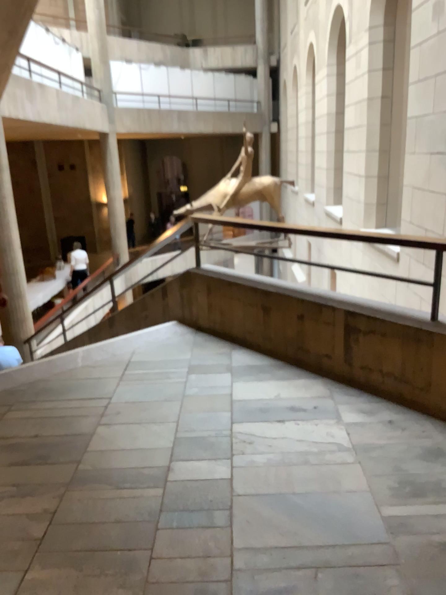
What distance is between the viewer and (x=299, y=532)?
1952mm

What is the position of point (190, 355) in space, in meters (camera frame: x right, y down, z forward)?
(-0.24, 0.49, 3.77)

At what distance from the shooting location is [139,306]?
193 inches

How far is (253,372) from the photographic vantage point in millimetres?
3410

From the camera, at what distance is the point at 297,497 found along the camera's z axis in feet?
7.05

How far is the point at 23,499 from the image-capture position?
7.38ft

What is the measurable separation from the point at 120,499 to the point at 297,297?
1.71 metres

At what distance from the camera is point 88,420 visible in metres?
2.89

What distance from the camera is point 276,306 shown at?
3.49 m

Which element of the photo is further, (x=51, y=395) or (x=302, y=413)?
(x=51, y=395)

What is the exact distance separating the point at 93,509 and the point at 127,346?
1.97m

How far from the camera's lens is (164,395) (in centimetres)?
315

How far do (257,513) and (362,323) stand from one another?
134 centimetres

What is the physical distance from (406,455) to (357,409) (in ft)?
1.56

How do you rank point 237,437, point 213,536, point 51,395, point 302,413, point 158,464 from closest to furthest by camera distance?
point 213,536
point 158,464
point 237,437
point 302,413
point 51,395

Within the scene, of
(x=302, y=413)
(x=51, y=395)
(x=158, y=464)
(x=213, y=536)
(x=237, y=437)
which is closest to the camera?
(x=213, y=536)

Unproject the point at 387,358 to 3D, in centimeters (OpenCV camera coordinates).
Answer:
(95, 38, 286)

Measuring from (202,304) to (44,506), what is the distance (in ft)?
7.34

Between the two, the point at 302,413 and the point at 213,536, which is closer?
the point at 213,536

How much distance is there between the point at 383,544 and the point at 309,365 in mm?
1544

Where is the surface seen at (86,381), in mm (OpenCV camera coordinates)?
(-933, 618, 3434)

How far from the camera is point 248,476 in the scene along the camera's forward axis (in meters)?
2.31
